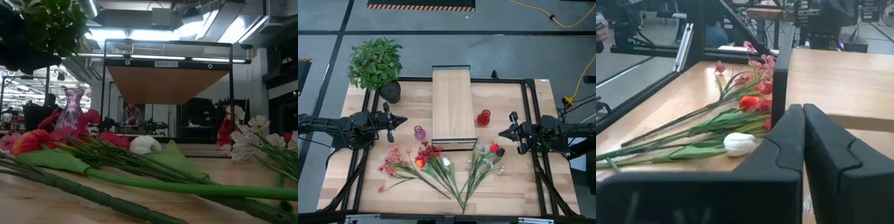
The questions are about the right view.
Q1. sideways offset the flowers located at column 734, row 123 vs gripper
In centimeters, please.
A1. 7.6 centimeters left

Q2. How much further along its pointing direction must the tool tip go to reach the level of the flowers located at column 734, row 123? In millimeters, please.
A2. Around 287 millimeters

